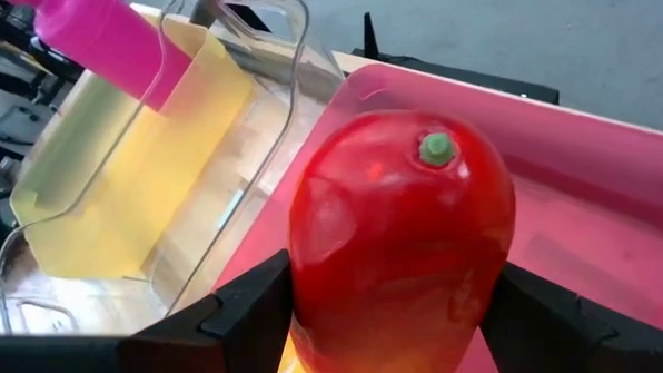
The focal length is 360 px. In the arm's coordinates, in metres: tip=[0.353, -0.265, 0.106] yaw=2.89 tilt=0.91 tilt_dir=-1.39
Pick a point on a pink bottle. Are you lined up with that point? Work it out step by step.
Pink bottle: pixel (95, 29)
Going straight down, the gripper lands at: (383, 262)
Error right in the image ~ -0.253 m
Error up in the image ~ 0.237 m
Image right, in the arm's axes = (cos(yaw), sin(yaw)) = (cos(2.89), sin(2.89)) = (-0.969, 0.249)
Image up, in the arm's axes = (-sin(yaw), cos(yaw)) = (-0.249, -0.969)
Move = error right * image right + error up * image up = -0.253 * (-0.969, 0.249) + 0.237 * (-0.249, -0.969) = (0.186, -0.293) m
Goal = tip + move = (0.353, -0.265) + (0.186, -0.293) = (0.539, -0.558) m
Distance to move = sqrt(0.186**2 + (-0.293)**2) = 0.347 m
Lined up (within 0.02 m)? 0.347 >= 0.02, so no
